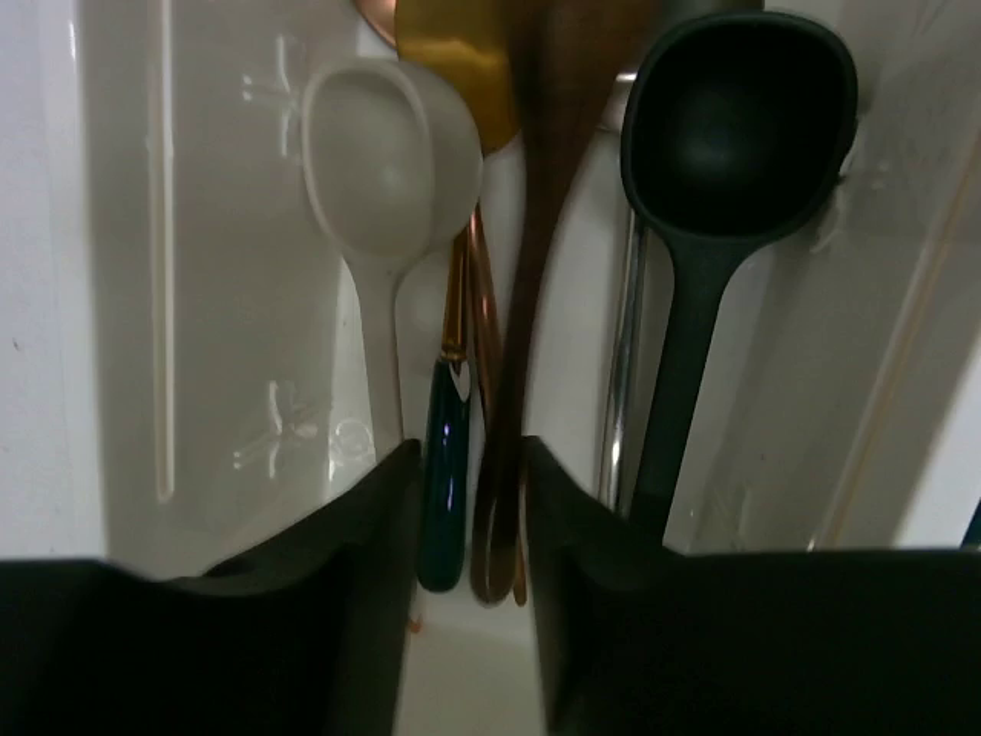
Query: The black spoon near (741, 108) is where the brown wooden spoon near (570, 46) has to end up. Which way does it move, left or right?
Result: right
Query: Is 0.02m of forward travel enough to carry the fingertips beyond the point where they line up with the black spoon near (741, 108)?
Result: No.
